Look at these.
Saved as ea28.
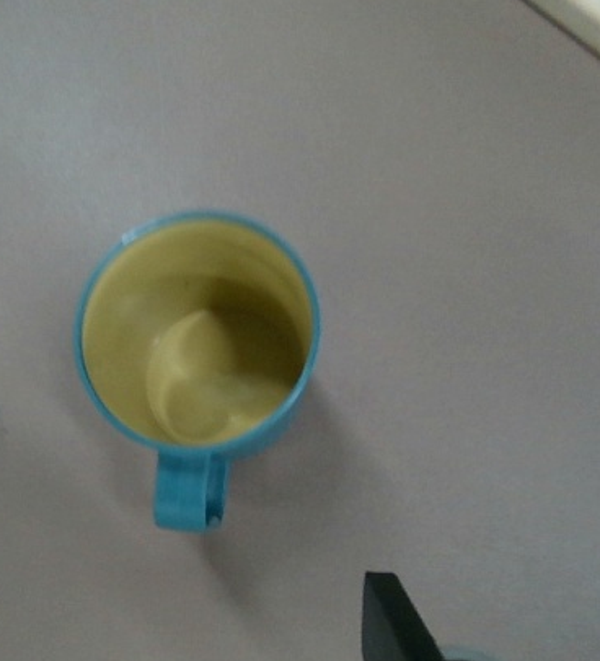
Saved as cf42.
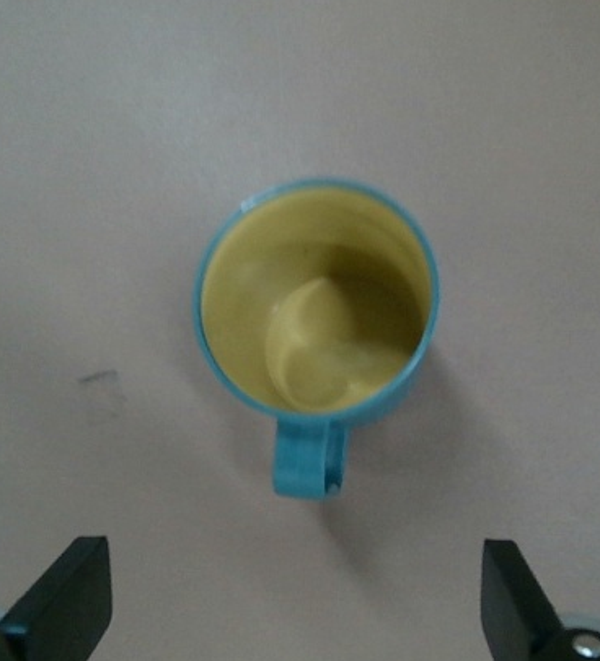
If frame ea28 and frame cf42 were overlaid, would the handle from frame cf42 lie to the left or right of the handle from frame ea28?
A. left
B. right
B
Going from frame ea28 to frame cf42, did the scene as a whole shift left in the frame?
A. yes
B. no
B
